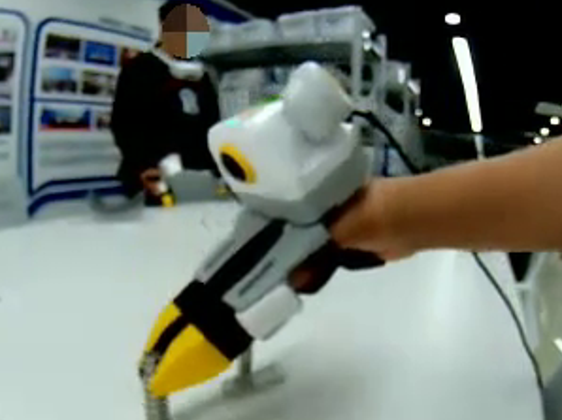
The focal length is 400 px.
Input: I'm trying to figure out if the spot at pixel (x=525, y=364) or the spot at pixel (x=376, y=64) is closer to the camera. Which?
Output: the spot at pixel (x=525, y=364)
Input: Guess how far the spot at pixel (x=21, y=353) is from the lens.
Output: roughly 11.2 inches
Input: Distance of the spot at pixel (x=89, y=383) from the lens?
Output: roughly 10.1 inches
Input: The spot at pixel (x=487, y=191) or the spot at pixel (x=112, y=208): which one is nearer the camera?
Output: the spot at pixel (x=487, y=191)
